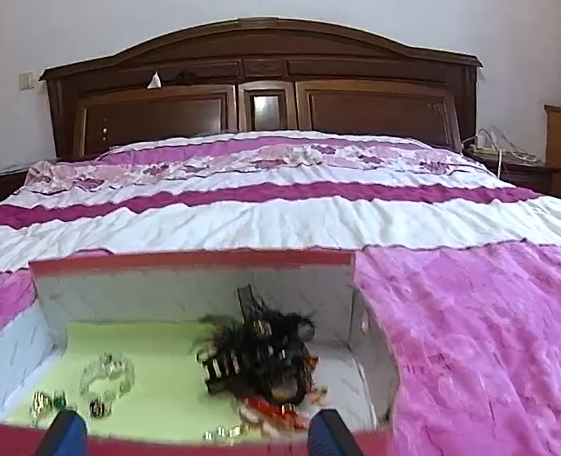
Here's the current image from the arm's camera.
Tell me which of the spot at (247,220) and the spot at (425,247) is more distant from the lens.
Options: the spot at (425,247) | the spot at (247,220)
the spot at (247,220)
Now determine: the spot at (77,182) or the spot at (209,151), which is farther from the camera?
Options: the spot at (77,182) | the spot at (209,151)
the spot at (209,151)
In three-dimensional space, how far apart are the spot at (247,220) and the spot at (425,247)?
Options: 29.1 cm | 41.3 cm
29.1 cm
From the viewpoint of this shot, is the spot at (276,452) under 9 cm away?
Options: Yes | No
No
